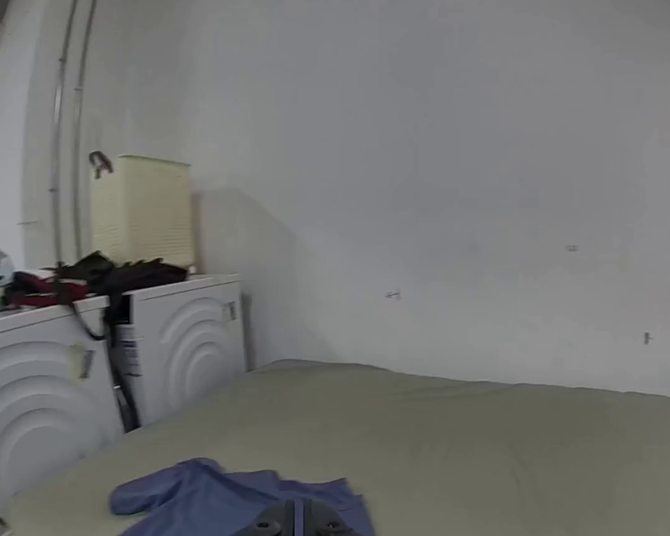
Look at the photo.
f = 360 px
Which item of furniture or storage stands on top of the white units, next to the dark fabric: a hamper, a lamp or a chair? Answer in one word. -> Hamper
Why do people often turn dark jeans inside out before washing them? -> To reduce fading
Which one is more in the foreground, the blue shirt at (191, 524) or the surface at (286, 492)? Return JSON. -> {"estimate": "blue shirt at (191, 524)"}
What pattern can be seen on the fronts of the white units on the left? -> They have raised, concentric curved rings.
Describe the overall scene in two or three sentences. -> A blue garment lies on a wide surface covered in olive-coloured fabric, in front of a plain pale wall. On the left are two white appliance-like units with dark and red fabric items and a cream-coloured basket or hamper on top. Two pipes run up the wall in the corner.
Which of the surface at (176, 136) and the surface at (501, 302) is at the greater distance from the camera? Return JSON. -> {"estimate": "surface at (176, 136)"}
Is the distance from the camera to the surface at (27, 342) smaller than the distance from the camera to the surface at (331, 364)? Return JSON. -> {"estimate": true}
